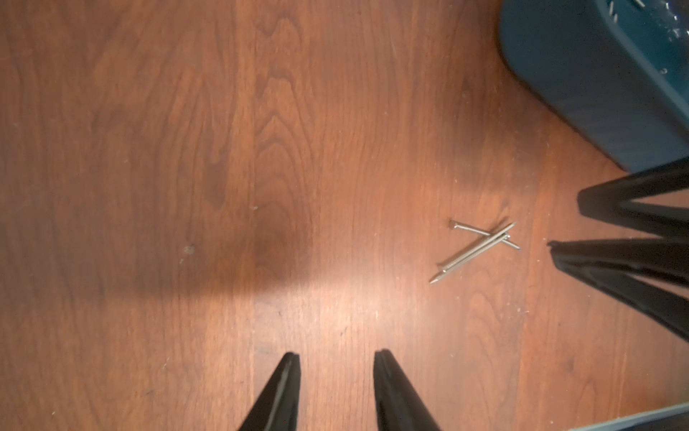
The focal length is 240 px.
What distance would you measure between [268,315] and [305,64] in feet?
0.594

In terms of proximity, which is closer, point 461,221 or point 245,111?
point 245,111

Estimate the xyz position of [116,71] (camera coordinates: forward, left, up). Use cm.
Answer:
(15.7, 14.7, 8.9)

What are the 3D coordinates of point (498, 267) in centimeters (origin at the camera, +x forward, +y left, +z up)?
(22.0, -14.4, -4.3)

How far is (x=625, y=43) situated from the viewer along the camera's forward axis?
125 mm

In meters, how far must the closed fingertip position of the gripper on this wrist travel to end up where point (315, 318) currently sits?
0.108

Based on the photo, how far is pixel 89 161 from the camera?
16.2cm

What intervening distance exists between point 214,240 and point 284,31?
15.0 cm

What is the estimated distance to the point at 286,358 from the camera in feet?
0.283

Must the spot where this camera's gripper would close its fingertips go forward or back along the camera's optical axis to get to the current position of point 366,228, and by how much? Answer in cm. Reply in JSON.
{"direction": "forward", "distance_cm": 10.2}

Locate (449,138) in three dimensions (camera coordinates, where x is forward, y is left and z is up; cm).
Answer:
(20.1, -9.1, 6.1)

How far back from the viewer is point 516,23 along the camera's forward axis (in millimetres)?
165

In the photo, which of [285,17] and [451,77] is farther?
[451,77]

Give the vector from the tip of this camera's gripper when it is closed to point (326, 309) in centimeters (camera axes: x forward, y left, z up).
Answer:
(10.3, 1.2, -2.0)

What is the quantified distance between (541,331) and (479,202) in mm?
142

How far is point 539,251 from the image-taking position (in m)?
0.226

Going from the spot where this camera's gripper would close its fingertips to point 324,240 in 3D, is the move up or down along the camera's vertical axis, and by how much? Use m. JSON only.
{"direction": "up", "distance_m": 0.033}

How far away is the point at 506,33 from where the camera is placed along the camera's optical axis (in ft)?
0.575

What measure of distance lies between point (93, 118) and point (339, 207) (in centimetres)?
17.4

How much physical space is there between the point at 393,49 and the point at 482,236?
16.4 centimetres

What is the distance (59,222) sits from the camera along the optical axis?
0.538 ft

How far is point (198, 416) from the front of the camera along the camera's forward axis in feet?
0.623

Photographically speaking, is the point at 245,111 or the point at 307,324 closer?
the point at 245,111

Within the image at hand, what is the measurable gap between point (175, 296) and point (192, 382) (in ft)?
0.215

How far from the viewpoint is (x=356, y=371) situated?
0.208 m
